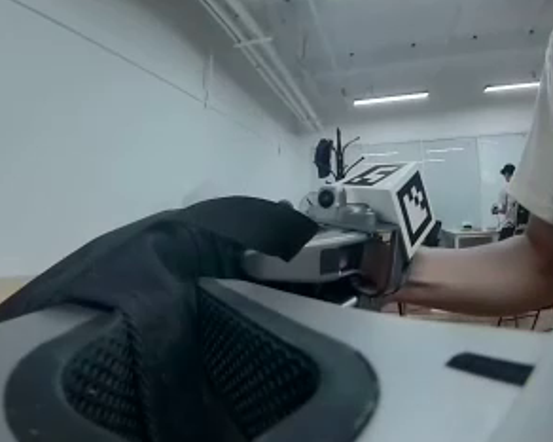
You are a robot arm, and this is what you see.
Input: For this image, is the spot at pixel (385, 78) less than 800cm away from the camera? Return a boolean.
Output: True
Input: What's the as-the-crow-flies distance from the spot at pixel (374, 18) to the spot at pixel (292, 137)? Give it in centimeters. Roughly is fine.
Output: I get 246cm.
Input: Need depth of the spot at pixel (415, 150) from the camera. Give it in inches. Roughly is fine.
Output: Estimated at 200in.
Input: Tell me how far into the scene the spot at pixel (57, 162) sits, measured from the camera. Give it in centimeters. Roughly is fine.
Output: About 115cm from the camera.
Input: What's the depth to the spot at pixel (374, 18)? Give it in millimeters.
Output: That's 3224mm.
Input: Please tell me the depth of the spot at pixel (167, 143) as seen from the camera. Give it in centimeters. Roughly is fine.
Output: 198cm or so.
